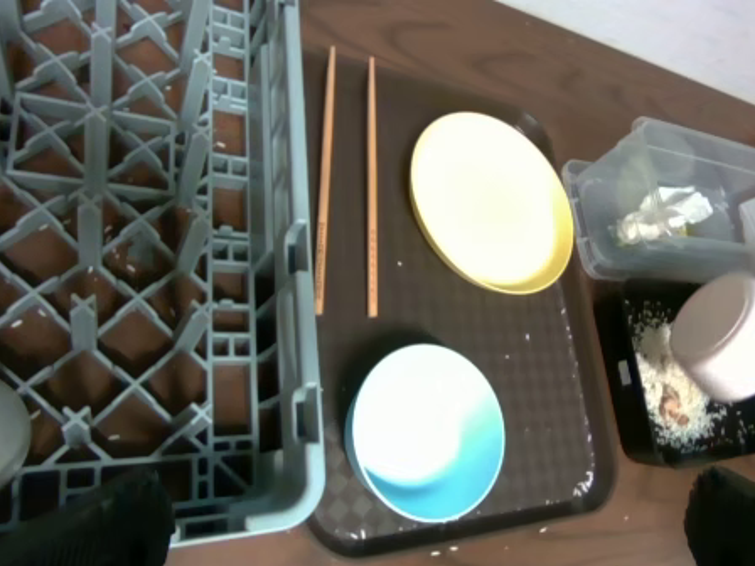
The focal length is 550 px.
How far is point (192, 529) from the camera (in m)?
0.26
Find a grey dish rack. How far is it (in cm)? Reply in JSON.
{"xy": [71, 179], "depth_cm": 33.6}
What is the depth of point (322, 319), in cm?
40.7
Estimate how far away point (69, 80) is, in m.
0.35
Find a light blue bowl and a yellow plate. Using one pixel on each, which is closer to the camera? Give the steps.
Light blue bowl: pixel (423, 418), depth ≈ 42.0 cm
Yellow plate: pixel (487, 191), depth ≈ 52.8 cm
Compare the depths: 42.0 < 52.8
Closer: light blue bowl
